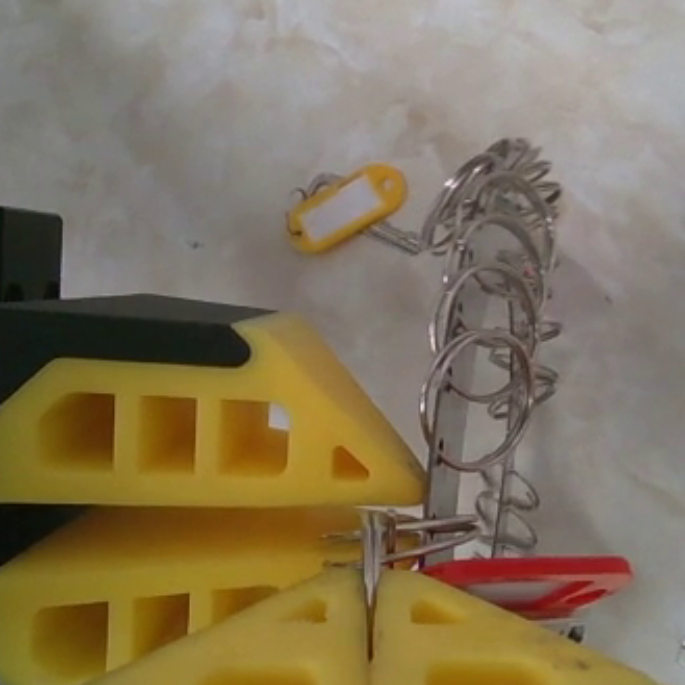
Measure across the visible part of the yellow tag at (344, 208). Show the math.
Physical size ~ 4.8 cm
Opposite edges: (292, 237), (403, 177)
Apparent size = sqrt((403 - 292)**2 + (237 - 177)**2) = 126 px
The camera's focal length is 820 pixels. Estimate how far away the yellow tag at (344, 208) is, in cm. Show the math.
Depth = focal length * physical size / apparent size = 820 * 4.8 / 126 = 31.2 cm
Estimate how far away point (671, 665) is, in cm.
24.2
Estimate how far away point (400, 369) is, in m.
0.292
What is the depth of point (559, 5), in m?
0.318
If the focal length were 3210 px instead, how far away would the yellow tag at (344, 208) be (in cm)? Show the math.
Depth = focal length * physical size / apparent size = 3210 * 4.8 / 126 = 122.3 cm
